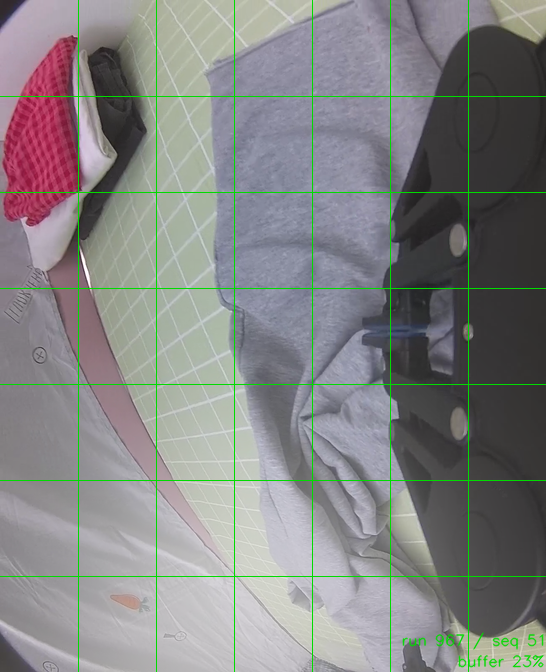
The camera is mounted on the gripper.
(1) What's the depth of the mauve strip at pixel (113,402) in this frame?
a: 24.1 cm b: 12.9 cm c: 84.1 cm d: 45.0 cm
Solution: d: 45.0 cm
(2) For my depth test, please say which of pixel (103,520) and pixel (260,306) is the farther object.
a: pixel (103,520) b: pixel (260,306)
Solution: a: pixel (103,520)
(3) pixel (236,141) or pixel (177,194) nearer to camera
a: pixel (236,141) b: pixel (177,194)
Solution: a: pixel (236,141)
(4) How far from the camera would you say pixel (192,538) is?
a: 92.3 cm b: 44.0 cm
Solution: b: 44.0 cm
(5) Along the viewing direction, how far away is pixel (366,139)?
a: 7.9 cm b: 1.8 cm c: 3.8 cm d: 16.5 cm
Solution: d: 16.5 cm
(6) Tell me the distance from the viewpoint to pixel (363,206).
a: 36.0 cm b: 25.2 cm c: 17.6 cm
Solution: c: 17.6 cm
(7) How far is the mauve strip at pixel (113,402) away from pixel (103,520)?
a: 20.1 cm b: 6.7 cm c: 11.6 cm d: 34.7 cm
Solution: a: 20.1 cm
